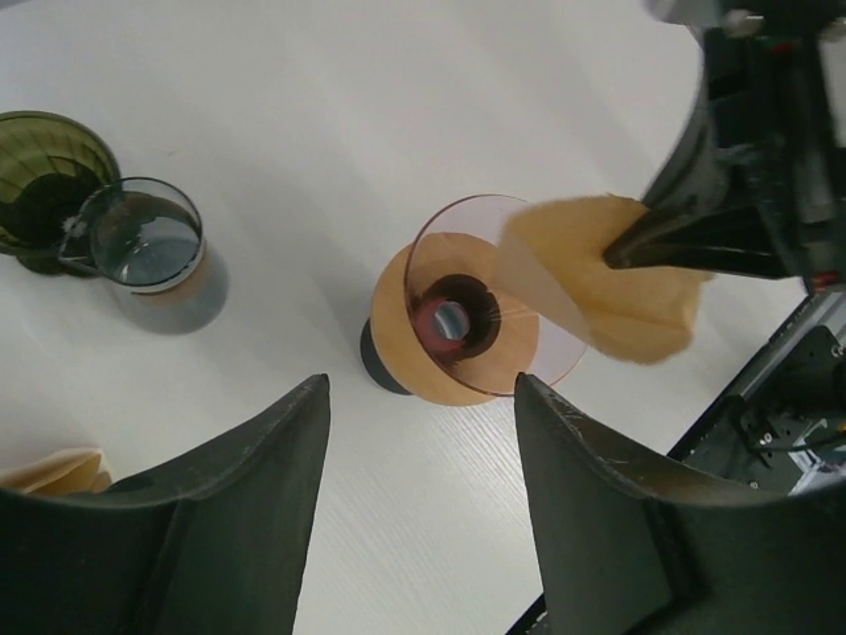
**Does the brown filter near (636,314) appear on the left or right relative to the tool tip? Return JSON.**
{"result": "right"}

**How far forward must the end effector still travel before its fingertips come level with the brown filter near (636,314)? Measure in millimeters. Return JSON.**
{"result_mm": 84}

